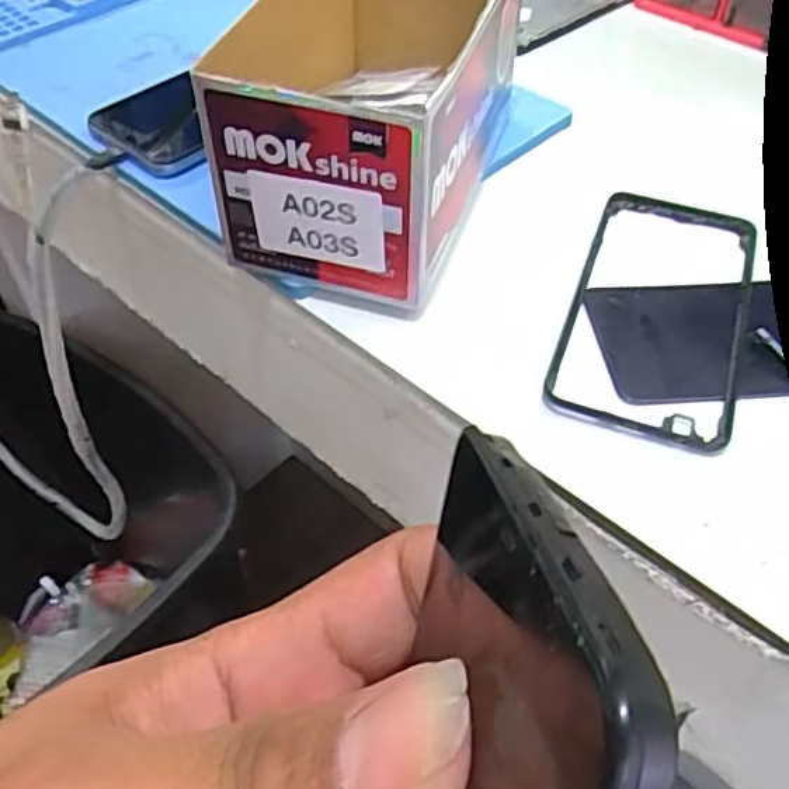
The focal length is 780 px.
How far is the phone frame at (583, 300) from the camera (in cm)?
35.7
